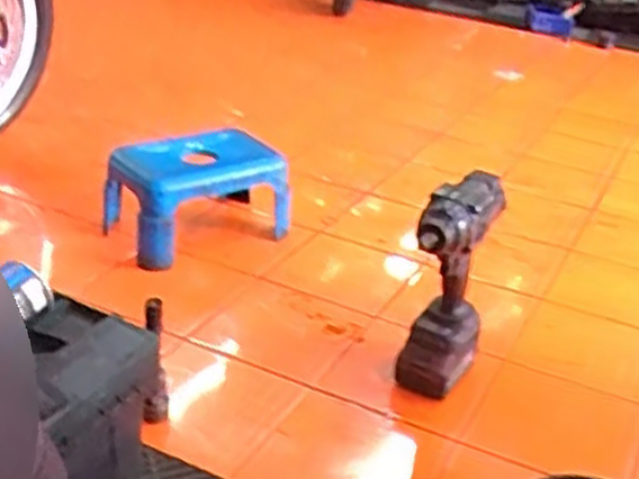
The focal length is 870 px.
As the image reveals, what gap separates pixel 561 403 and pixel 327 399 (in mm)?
353

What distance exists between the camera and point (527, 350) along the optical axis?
4.799ft

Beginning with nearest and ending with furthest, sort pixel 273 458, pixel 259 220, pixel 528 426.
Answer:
pixel 273 458, pixel 528 426, pixel 259 220

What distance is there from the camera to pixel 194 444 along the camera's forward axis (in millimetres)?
1045

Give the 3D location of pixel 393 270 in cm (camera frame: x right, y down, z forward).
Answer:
(13.5, 5.6, 157.6)

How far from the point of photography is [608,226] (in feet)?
5.540

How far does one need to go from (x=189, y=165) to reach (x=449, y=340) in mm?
566

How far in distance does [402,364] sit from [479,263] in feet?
1.319

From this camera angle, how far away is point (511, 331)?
147.7 centimetres

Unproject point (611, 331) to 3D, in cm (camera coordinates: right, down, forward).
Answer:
(46.6, 14.7, 136.7)

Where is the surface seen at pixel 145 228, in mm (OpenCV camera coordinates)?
(-276, -17, 1387)

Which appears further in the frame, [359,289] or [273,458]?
[359,289]

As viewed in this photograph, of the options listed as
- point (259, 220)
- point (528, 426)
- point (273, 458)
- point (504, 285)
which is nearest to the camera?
point (273, 458)

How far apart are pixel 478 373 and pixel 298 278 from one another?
47.2 cm

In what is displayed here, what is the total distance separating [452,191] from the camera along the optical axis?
3.451 ft

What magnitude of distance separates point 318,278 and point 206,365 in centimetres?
48.6

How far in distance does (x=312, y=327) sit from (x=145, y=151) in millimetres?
452

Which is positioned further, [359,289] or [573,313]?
[359,289]

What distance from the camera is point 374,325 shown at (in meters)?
1.314

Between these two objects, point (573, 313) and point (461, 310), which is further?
point (573, 313)

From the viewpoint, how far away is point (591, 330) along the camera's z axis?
138.3cm

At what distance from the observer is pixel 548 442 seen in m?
1.271

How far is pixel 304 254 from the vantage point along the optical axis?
5.337 feet
